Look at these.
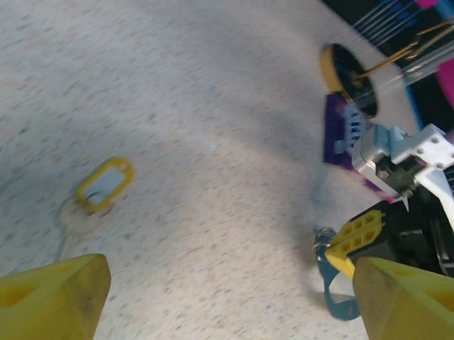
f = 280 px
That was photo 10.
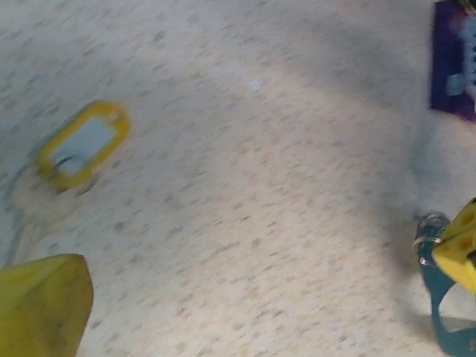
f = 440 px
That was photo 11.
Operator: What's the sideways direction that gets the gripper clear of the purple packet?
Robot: Left
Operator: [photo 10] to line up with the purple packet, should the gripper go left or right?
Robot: Right
